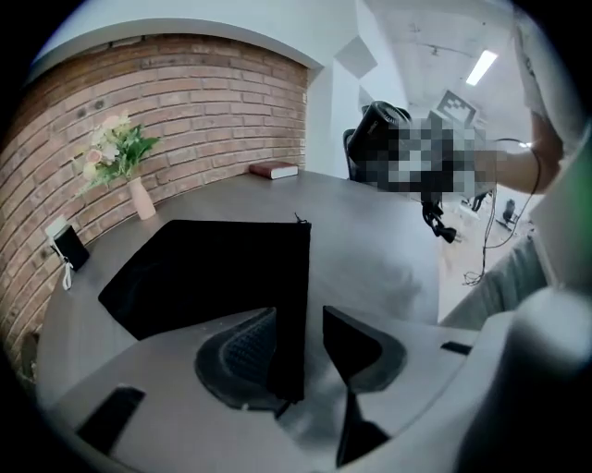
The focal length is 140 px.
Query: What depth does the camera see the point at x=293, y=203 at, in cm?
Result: approximately 36.2 cm
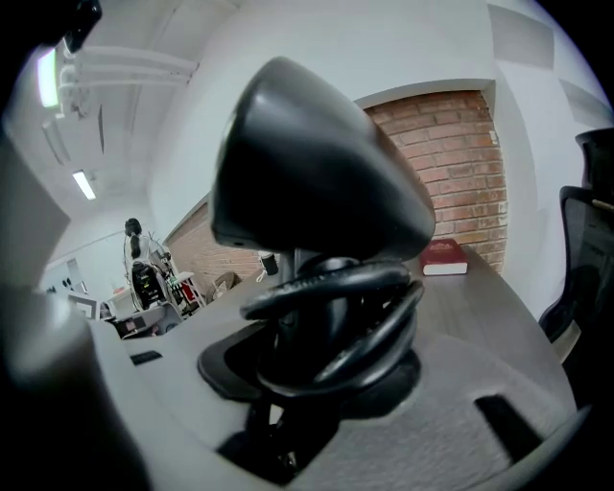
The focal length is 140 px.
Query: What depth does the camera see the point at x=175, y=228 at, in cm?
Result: approximately 186.0 cm
